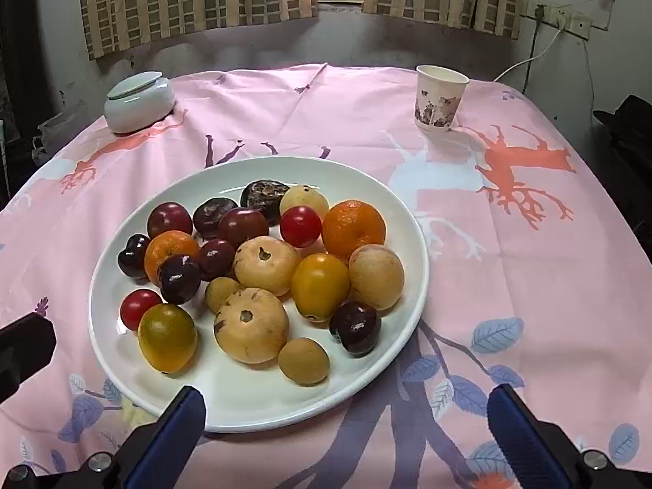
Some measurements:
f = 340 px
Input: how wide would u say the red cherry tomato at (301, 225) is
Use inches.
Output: about 1 in
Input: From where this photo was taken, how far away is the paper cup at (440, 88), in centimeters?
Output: about 37 cm
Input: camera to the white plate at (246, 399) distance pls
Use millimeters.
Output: about 188 mm
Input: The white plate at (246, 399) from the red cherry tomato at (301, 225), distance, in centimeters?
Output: about 12 cm
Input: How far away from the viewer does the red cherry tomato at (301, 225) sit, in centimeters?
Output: about 23 cm
